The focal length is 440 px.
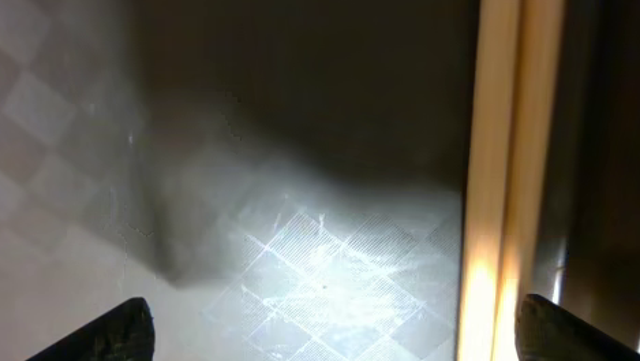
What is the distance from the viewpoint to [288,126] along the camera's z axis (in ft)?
0.30

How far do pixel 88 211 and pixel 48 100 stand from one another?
0.03 m

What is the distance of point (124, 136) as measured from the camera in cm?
9.6

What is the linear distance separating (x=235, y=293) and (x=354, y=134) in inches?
1.95

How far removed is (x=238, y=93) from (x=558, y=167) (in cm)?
6.9

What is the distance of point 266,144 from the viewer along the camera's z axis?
95mm

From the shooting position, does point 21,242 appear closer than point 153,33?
No

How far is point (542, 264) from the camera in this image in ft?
0.33

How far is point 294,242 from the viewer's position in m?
0.10

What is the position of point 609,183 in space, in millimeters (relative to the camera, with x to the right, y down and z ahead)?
(62, 1, 94)

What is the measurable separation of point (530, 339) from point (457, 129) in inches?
1.76

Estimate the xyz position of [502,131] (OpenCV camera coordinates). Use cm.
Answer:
(3.7, -1.0, 8.9)

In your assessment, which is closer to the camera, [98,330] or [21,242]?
[98,330]

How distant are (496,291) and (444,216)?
23 mm

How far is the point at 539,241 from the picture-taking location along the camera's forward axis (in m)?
0.10

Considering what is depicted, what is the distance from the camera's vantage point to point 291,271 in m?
0.11

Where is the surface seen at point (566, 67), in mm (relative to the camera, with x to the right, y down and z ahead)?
(48, -22, 85)

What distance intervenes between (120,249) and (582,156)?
0.11 metres

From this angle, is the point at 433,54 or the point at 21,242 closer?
the point at 433,54

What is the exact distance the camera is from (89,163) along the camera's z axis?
0.323ft

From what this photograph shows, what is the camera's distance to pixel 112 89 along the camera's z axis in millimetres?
92
